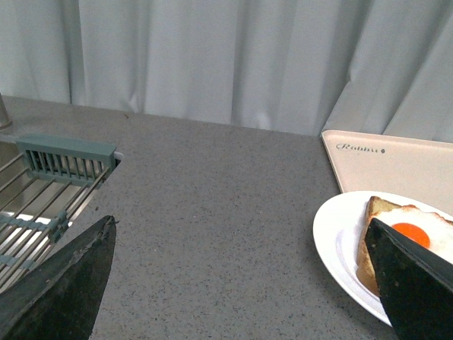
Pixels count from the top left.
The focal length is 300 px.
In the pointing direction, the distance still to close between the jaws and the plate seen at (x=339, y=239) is 21.7 cm.
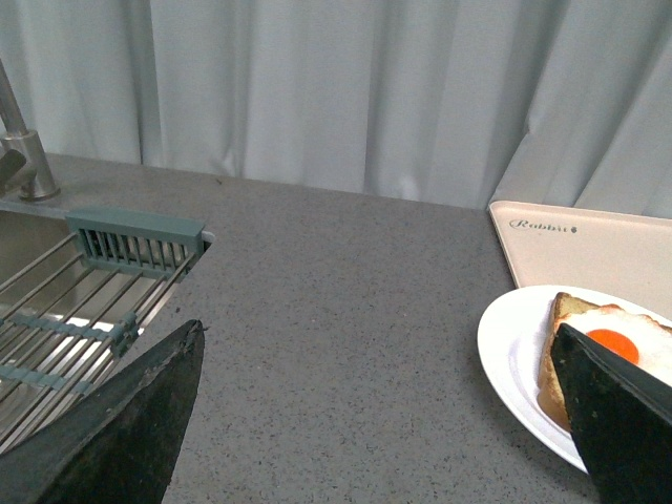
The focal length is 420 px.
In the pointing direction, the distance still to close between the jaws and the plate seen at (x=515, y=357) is 21.4 cm.
